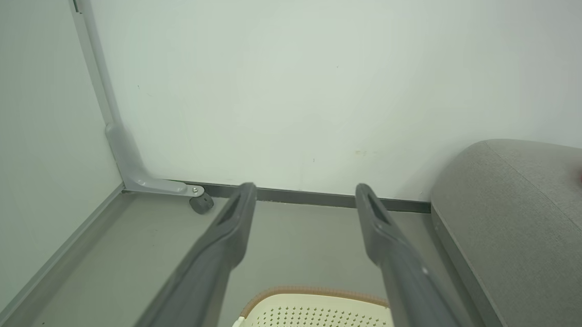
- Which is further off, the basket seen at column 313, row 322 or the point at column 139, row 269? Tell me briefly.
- Farther: the point at column 139, row 269
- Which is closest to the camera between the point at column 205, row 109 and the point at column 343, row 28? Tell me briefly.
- The point at column 343, row 28.
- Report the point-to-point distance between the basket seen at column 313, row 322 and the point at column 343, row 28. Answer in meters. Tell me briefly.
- Estimated: 0.619m.
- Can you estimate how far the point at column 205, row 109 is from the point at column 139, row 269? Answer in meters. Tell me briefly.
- Approximately 0.427m.
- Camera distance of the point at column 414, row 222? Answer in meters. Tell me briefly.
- About 0.803m from the camera.
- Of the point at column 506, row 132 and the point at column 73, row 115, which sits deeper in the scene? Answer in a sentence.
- The farther one is the point at column 506, row 132.
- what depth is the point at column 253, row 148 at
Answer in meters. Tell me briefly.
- Looks like 0.733m.
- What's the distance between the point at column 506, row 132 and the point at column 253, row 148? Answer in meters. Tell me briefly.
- About 0.715m, straight-line.
